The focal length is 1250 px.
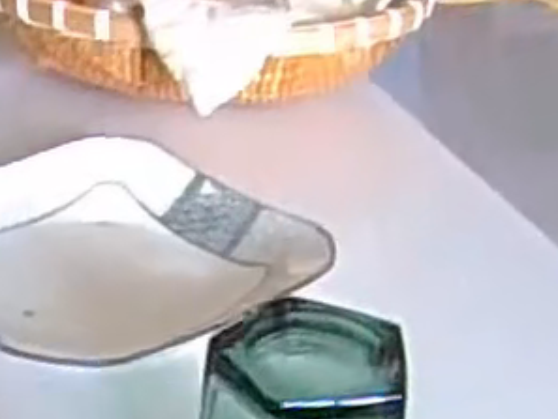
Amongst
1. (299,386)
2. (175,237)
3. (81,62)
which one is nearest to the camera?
(299,386)

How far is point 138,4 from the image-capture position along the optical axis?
700 mm

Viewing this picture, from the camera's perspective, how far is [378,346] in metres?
0.416

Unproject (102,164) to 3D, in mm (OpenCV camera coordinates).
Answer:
(-93, -24, 653)

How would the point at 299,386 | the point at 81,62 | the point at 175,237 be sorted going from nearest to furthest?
the point at 299,386, the point at 175,237, the point at 81,62

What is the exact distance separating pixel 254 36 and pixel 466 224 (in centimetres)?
16.1

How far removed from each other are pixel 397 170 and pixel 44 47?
229 millimetres

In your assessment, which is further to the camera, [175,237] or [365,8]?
[365,8]

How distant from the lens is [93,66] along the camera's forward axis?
0.734 meters

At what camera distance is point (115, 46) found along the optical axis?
0.719 m

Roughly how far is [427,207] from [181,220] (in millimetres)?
186

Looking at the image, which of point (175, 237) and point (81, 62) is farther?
point (81, 62)

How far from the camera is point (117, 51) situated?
0.722 metres

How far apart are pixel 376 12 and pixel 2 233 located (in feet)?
0.932

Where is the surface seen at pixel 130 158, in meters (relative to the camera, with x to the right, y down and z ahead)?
(-0.078, -0.027, 0.656)

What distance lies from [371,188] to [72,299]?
260 millimetres

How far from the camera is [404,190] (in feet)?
2.527

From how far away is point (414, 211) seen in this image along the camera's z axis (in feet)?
2.477

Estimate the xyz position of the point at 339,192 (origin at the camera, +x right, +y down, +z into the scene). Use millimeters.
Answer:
(37, -11, 792)

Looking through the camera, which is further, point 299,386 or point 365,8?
point 365,8

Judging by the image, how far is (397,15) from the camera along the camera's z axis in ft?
2.516

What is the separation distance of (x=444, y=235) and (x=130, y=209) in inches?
7.77

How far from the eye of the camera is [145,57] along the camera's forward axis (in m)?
0.719
